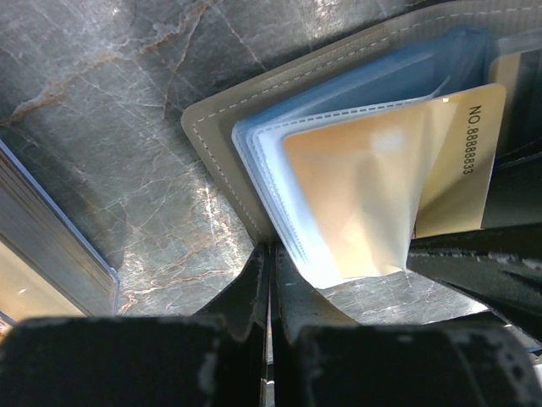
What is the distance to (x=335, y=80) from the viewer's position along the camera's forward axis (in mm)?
95

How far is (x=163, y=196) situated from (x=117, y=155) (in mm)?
21

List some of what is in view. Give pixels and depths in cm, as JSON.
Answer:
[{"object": "orange credit card", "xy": [457, 161], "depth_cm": 10.4}]

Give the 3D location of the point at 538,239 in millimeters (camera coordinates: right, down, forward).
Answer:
(63, 8, 85)

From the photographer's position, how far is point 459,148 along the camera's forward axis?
0.330 feet

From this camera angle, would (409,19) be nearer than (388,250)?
Yes

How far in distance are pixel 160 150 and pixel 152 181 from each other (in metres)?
0.013

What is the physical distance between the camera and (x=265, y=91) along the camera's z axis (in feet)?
0.321

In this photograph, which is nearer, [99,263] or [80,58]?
[80,58]

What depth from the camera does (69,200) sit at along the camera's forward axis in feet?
0.388

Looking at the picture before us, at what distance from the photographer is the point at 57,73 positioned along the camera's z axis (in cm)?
9.0

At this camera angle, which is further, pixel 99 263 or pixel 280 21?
pixel 99 263

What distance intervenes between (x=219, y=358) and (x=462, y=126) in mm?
90

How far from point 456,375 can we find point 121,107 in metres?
0.097

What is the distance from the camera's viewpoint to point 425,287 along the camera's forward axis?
0.200m

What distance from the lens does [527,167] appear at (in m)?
0.102

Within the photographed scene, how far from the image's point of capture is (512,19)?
94mm

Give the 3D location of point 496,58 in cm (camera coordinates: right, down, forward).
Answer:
(5.7, -3.7, 9.1)
